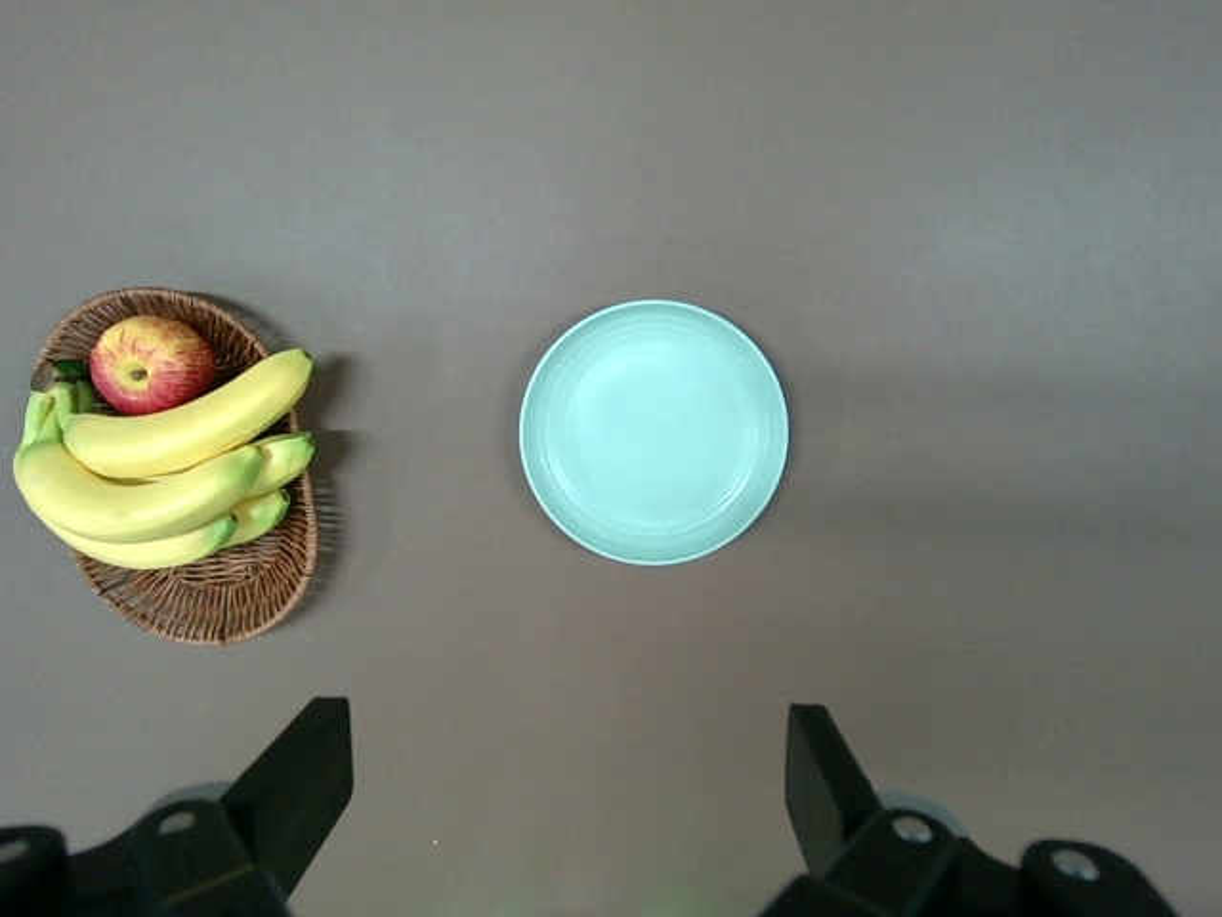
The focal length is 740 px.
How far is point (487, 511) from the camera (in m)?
0.591
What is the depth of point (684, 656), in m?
0.611
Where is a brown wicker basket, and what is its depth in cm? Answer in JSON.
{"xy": [218, 600], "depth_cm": 59.9}
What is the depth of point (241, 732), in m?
0.644
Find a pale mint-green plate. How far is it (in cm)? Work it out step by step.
Location: (655, 425)
Edges: (520, 432), (787, 432)
Apparent span = 787 - 520 = 267 px
Real span ≈ 19.9 cm
Distance from the camera = focal length × real span / apparent span = 740 × 19.9 / 267 = 55.2 cm
